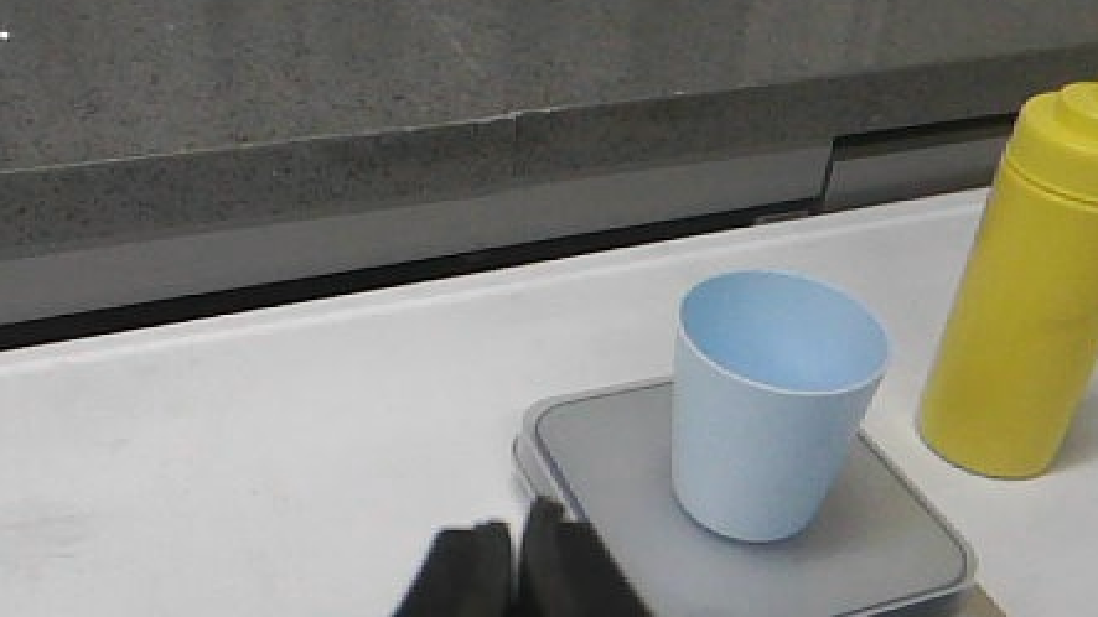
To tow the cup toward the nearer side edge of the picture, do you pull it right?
yes
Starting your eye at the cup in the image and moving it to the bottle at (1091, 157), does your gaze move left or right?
right
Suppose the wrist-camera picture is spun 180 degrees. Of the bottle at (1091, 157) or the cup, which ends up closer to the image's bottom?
the bottle
